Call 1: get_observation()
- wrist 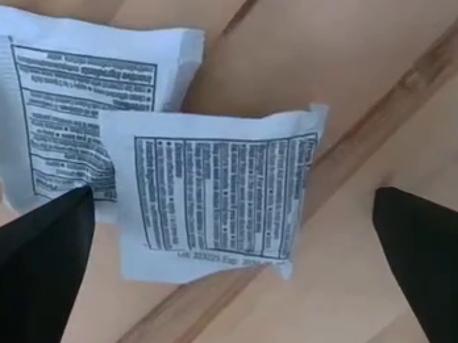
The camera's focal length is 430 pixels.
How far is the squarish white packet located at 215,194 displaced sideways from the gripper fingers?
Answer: Left: 0.007m
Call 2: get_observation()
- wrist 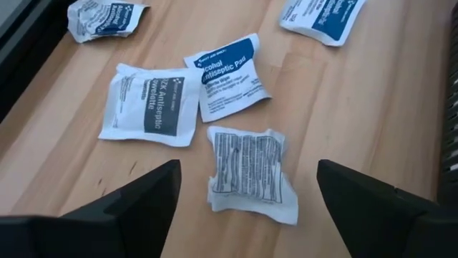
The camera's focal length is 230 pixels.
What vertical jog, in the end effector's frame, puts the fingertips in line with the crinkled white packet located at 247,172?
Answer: Down: 0.006m
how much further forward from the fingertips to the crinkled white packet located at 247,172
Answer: 0.009m
